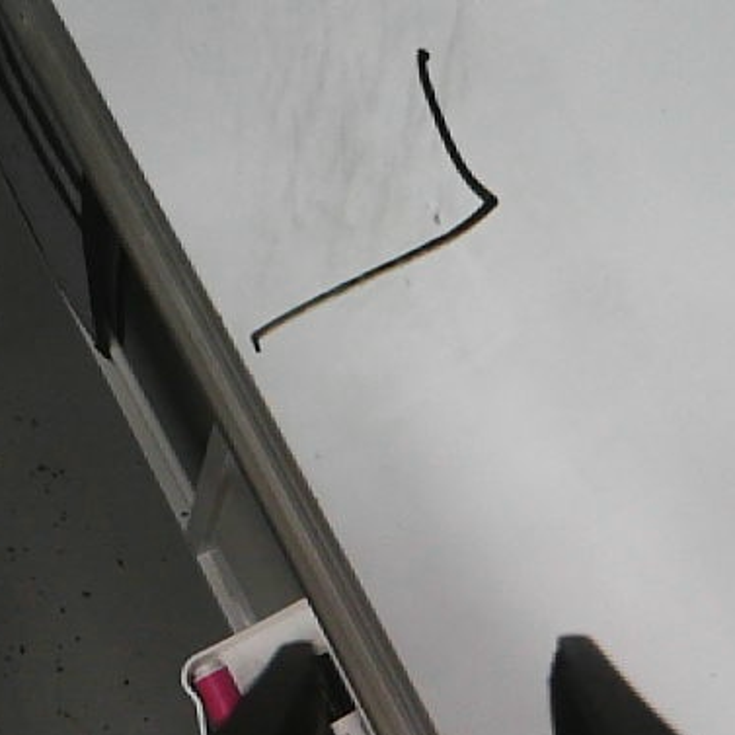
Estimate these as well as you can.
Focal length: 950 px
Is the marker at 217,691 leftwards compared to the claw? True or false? true
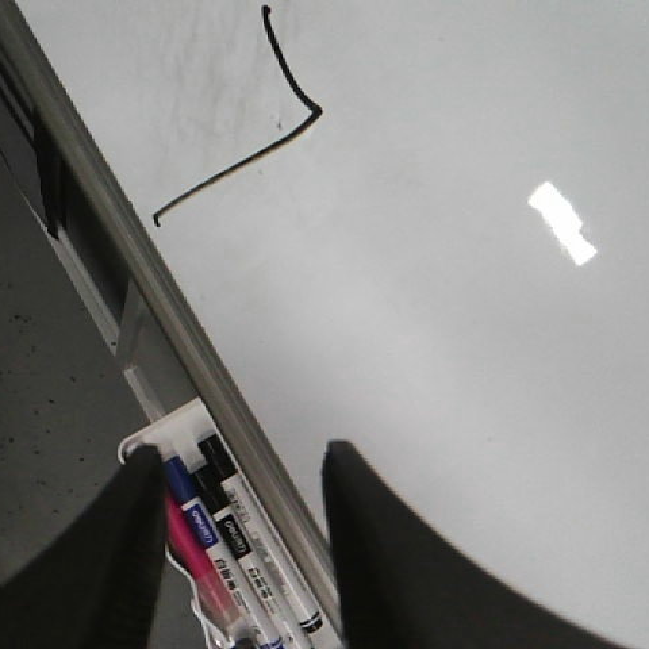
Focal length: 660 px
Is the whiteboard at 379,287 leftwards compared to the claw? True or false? false
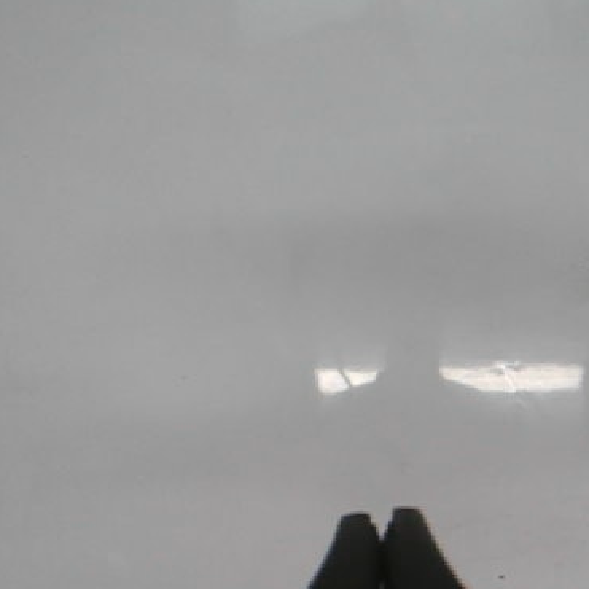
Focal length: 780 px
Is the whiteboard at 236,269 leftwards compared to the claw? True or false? true
